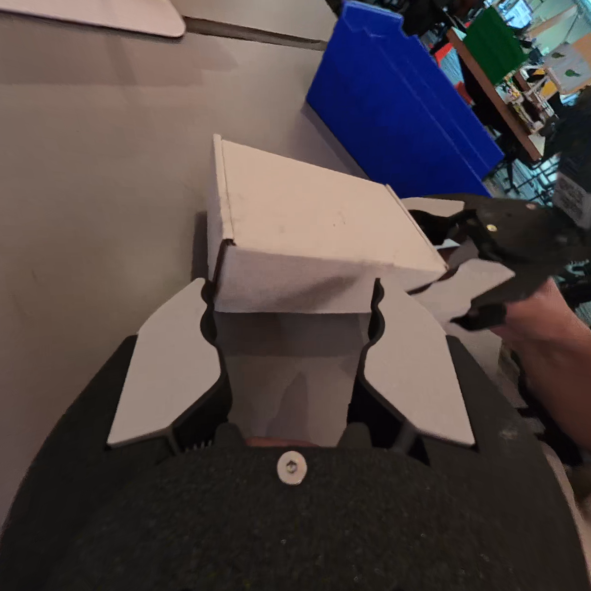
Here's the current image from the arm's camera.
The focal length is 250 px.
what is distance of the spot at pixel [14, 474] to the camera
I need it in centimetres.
approx. 11.3 centimetres
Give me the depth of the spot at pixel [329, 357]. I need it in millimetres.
approx. 222 millimetres
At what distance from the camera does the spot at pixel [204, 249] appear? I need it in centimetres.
approx. 19.8 centimetres
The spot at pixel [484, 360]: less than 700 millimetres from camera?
yep
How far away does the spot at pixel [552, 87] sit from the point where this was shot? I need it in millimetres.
approx. 2003 millimetres
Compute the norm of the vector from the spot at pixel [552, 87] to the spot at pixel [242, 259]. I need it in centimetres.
approx. 327.8 centimetres
